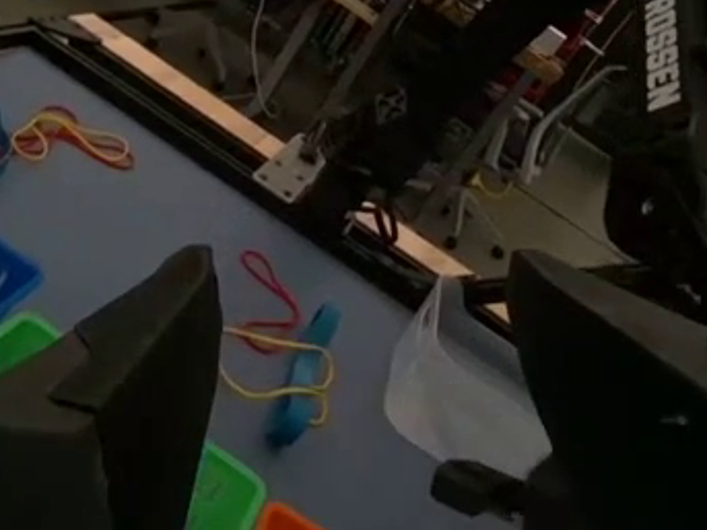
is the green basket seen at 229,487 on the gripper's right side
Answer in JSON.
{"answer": false}
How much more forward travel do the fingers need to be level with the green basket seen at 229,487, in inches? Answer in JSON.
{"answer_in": 6.3}
